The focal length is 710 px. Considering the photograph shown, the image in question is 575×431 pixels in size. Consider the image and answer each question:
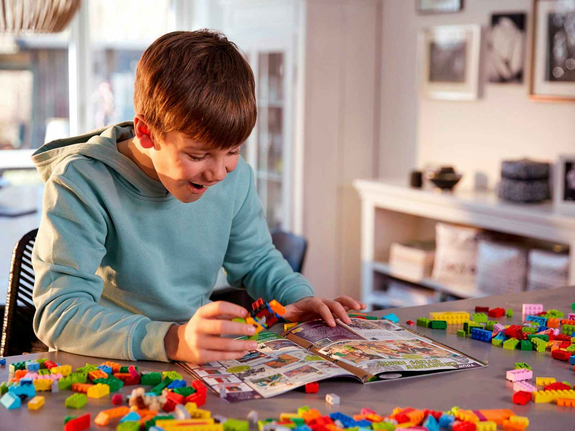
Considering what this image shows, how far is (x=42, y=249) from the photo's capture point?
1233 mm

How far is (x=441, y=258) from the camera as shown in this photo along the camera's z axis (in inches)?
130

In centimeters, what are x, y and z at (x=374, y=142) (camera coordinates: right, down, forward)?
(51, -43, 417)

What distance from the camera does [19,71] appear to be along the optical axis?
4.14 metres

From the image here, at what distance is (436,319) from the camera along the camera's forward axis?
1386 millimetres

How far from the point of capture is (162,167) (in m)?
1.28

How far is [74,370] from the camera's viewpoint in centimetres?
111

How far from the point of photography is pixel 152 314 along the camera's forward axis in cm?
147

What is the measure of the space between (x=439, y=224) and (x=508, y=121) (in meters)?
0.60

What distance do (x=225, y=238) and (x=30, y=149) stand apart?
3.07 m

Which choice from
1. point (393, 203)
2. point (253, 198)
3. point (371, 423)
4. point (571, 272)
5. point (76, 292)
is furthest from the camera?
point (393, 203)

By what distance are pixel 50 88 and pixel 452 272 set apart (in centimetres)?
259

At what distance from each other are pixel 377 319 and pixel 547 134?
83.2 inches

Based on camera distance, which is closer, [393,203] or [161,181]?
[161,181]

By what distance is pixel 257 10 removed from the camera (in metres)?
4.23

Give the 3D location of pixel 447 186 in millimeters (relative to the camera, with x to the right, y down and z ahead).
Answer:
(739, -134, 3277)

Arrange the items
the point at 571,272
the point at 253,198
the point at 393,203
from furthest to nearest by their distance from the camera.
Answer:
the point at 393,203 > the point at 571,272 > the point at 253,198

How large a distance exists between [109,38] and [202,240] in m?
3.15

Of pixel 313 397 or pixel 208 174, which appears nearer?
pixel 313 397

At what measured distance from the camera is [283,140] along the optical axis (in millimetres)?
4148

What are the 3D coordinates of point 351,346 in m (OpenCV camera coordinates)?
(0.11, 0.22, 1.20)

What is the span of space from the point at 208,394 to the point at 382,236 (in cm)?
279
